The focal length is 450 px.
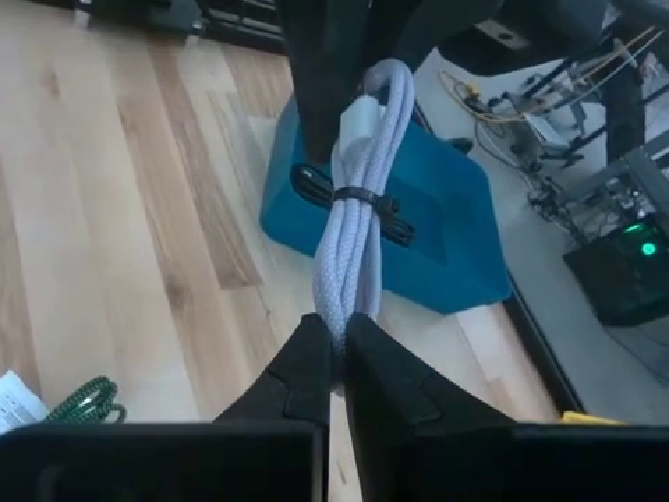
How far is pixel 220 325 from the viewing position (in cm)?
32.9

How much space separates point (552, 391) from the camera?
1.737ft

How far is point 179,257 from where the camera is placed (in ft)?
1.100

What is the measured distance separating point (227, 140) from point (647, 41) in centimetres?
331.7

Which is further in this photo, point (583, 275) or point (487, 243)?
point (583, 275)

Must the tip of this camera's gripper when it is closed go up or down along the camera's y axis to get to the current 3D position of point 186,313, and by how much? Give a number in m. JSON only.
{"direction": "down", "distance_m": 0.026}

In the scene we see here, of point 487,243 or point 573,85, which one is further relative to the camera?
point 573,85

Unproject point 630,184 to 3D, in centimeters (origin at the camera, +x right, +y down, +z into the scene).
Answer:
(172.8, -38.9, 281.5)

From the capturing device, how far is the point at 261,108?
47.8 centimetres

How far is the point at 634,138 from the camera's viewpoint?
9.538 ft

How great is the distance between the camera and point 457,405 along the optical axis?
6.5cm

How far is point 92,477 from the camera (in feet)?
0.114

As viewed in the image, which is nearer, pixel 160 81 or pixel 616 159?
pixel 160 81

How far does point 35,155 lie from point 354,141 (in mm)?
281

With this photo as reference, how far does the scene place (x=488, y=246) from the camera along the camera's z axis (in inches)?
19.56

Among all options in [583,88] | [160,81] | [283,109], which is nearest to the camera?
[160,81]

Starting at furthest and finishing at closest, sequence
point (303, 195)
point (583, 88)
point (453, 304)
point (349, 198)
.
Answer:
point (583, 88) → point (453, 304) → point (303, 195) → point (349, 198)

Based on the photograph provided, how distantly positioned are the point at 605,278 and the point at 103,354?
286.3 cm

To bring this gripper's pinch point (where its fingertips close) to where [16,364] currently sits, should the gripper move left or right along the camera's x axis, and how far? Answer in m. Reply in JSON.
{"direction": "left", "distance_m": 0.182}

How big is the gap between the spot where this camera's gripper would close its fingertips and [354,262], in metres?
0.017

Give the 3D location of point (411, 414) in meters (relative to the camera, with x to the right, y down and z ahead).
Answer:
(0.010, 0.022, 0.062)

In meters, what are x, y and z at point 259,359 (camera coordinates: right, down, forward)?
(-0.057, 0.081, 0.336)

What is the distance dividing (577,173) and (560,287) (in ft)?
3.833

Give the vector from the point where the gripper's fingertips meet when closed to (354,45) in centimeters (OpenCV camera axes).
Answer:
(0.6, -8.7, 4.0)

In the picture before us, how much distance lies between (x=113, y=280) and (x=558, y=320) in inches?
95.78

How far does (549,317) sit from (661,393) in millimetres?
878

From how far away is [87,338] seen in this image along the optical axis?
270 millimetres
